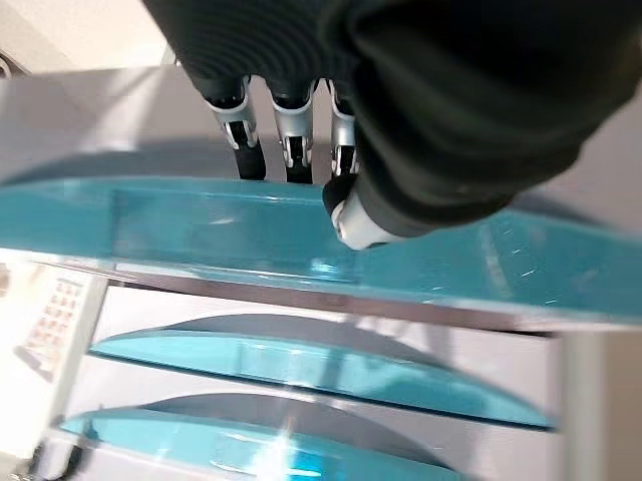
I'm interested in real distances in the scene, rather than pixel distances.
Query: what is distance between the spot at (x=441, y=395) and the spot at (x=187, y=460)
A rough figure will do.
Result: 0.19 metres
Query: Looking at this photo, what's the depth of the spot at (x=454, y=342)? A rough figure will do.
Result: 0.23 metres
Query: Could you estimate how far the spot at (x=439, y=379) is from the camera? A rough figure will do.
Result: 0.21 metres
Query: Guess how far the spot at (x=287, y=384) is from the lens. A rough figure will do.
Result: 0.24 metres
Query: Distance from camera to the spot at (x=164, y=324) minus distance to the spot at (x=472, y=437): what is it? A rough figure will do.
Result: 0.06 metres
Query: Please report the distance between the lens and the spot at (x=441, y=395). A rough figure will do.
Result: 0.21 metres
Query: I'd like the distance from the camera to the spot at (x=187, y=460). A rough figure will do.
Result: 0.23 metres
